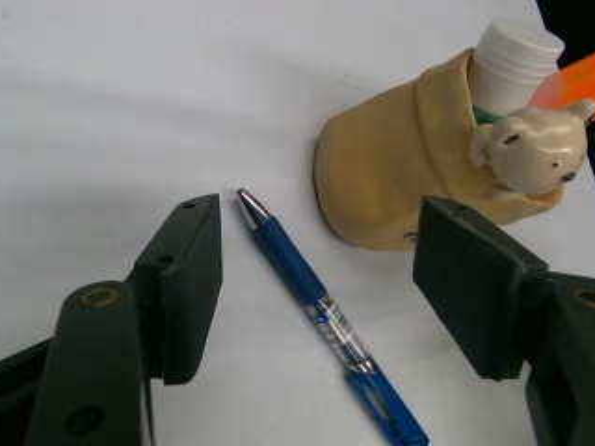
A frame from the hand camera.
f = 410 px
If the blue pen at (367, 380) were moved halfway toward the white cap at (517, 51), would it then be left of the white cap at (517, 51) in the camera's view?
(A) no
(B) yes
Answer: B
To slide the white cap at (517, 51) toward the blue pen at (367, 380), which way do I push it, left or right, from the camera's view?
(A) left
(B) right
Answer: A
